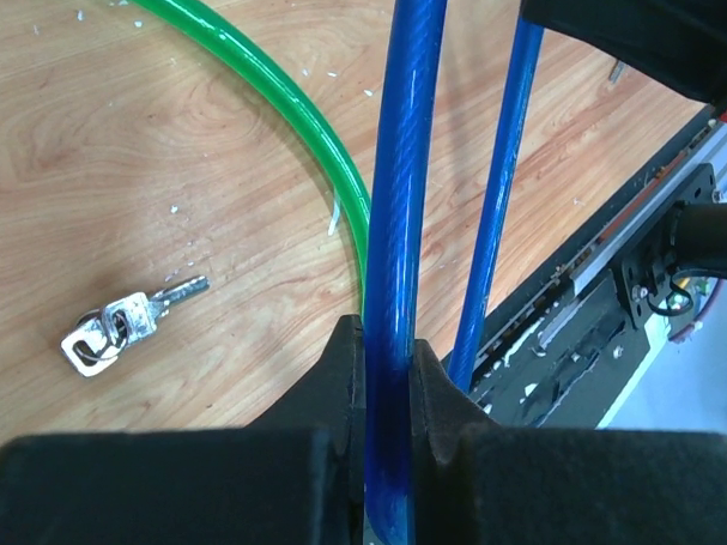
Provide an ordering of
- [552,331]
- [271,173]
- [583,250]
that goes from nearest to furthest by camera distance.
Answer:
[271,173], [552,331], [583,250]

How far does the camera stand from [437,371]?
10.9 centimetres

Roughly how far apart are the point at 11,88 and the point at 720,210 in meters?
0.465

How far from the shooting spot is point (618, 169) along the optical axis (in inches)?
15.60

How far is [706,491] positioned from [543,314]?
33.4cm

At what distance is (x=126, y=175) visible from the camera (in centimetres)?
19.1

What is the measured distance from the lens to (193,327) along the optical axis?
0.684ft

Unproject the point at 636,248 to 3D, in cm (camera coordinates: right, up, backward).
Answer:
(22.0, 1.9, -40.3)

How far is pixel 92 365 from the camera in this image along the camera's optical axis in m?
0.185

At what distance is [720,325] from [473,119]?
0.440 m

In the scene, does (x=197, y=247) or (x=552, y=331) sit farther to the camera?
(x=552, y=331)

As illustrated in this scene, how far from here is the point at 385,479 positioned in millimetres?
108

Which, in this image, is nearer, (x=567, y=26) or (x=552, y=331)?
(x=567, y=26)

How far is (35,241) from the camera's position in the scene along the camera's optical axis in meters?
0.177

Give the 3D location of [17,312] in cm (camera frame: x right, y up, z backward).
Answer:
(-11.3, -1.3, -17.5)

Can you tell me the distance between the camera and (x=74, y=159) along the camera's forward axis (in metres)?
0.182

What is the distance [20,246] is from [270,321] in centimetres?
9.4

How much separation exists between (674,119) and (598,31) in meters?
0.321

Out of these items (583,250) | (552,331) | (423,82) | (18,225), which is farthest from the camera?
(583,250)

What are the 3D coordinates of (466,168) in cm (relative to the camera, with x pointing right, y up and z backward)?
(5.9, 6.0, -29.4)

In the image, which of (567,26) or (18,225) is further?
(567,26)

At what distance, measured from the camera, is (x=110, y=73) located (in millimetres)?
186

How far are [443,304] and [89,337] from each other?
176 millimetres
